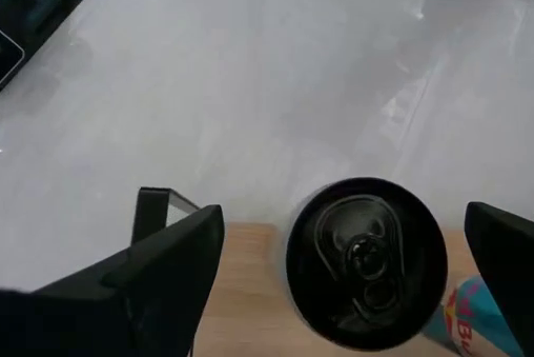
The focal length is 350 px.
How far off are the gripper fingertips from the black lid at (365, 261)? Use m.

0.017

